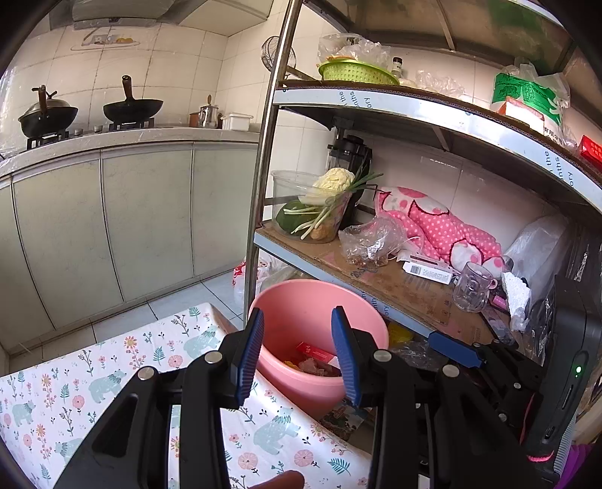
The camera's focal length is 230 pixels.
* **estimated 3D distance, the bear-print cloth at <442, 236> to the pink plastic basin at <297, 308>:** 0.46 metres.
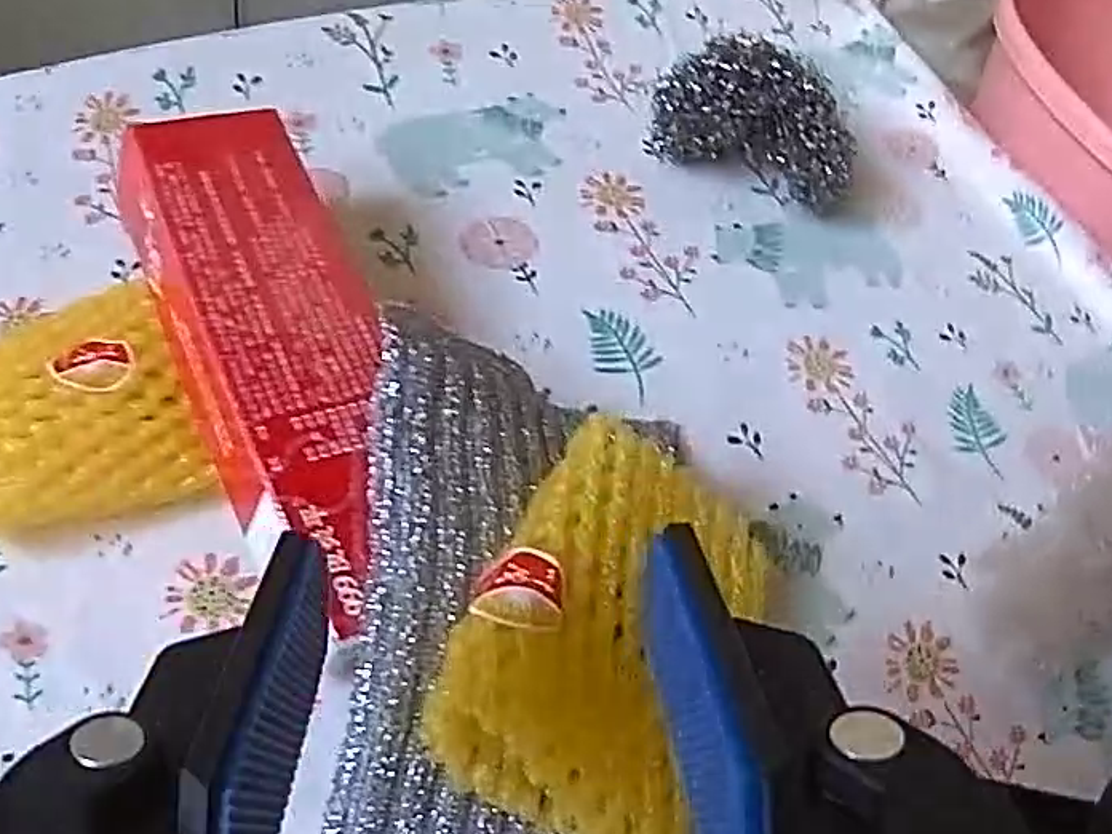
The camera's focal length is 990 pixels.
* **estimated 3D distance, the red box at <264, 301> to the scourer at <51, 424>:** 0.05 metres.
